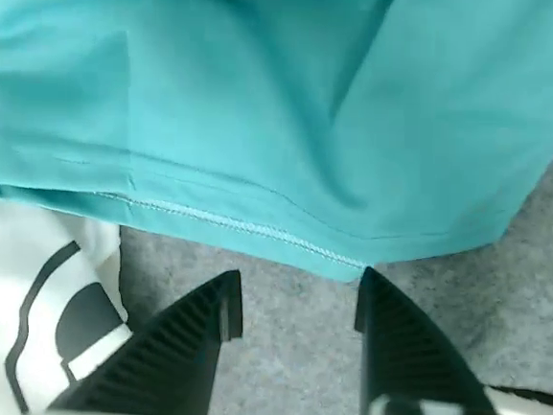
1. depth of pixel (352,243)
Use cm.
19.9 centimetres
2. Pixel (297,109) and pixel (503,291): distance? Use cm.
14.1 centimetres
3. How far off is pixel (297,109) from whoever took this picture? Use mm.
176 millimetres
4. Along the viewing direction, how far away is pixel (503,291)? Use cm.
22.1 centimetres
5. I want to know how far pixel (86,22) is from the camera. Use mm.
163 millimetres
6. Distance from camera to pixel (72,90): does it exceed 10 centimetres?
Yes
